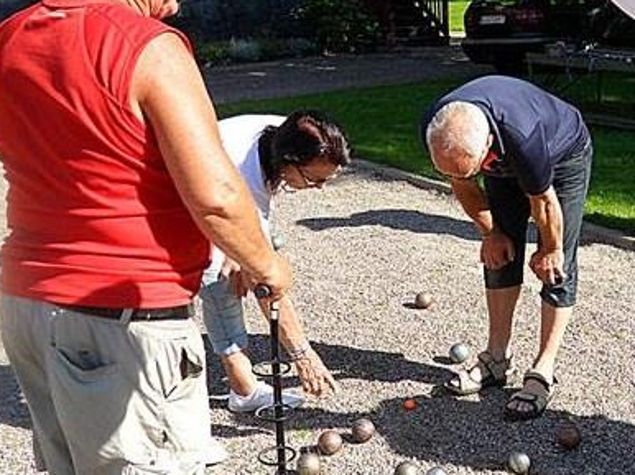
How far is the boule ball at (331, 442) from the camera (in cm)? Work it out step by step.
Edges: (330, 429), (330, 455)
Actual span ~ 10.9 cm
Span in the image = 455 - 429 = 26 px
Focal length ~ 1070 px
Depth = focal length * actual span / span in the image = 1070 * 10.9 / 26 = 448.6 cm
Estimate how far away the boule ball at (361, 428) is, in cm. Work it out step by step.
Edges: (363, 417), (363, 443)
Actual span ~ 10.9 cm
Span in the image = 443 - 417 = 26 px
Depth = focal length * actual span / span in the image = 1070 * 10.9 / 26 = 448.6 cm
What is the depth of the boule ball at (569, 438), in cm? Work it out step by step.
Edges: (568, 422), (568, 451)
Actual span ~ 11.7 cm
Span in the image = 451 - 422 = 29 px
Depth = focal length * actual span / span in the image = 1070 * 11.7 / 29 = 431.7 cm
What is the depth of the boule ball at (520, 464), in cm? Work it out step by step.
Edges: (507, 463), (531, 463)
Actual span ~ 9.3 cm
Span in the image = 531 - 507 = 24 px
Depth = focal length * actual span / span in the image = 1070 * 9.3 / 24 = 414.6 cm
